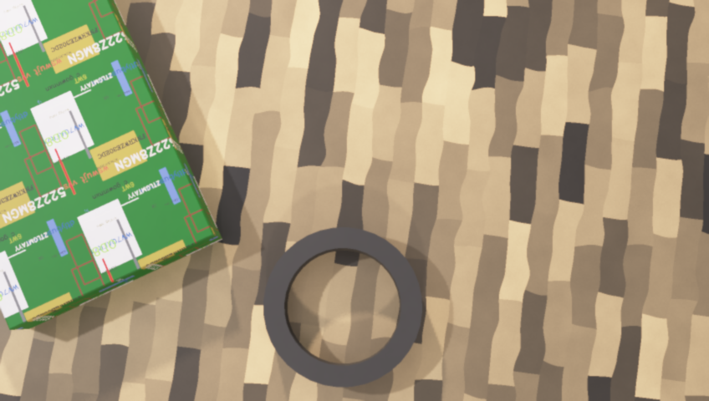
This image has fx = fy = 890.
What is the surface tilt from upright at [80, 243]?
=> about 90 deg
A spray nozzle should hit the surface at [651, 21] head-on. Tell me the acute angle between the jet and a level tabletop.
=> about 90 deg
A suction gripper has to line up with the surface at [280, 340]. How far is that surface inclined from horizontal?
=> about 0 deg
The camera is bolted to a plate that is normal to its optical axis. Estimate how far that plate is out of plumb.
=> about 83 deg
